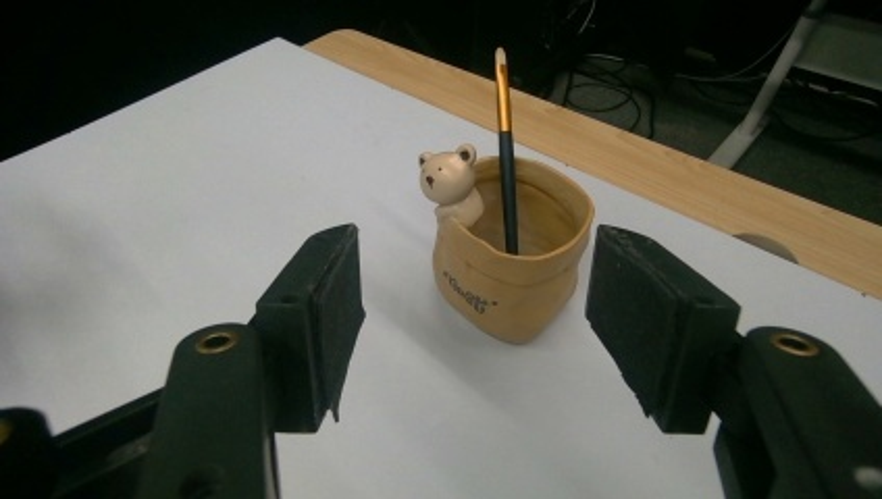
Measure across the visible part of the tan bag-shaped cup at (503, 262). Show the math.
Physical size ≈ 9.3 cm
Edge pixels: (469, 319), (557, 173)
Size in pixels = √((557 − 469)² + (319 − 173)²) = 170 px
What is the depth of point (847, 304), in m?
0.264
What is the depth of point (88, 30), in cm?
53.3
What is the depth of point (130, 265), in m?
0.318
